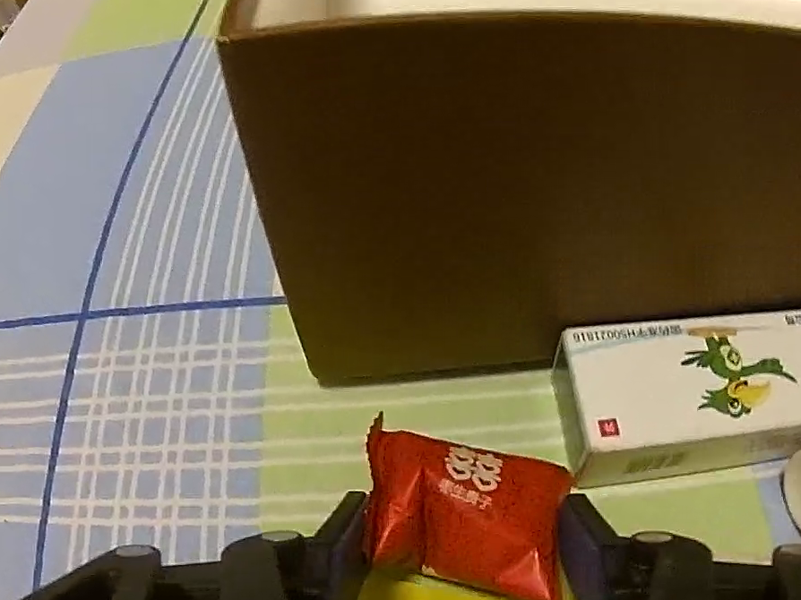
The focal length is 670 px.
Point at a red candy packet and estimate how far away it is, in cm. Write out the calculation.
Location: (464, 514)
Edge pixels: (449, 578), (483, 450)
Size in pixels = sqrt((483 - 449)^2 + (578 - 450)^2) = 132 px
True size: about 3.1 cm
Depth = focal length * true size / size in pixels = 670 * 3.1 / 132 = 15.7 cm
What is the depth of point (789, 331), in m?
0.187
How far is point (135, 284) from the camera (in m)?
0.220
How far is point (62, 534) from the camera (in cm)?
17.1
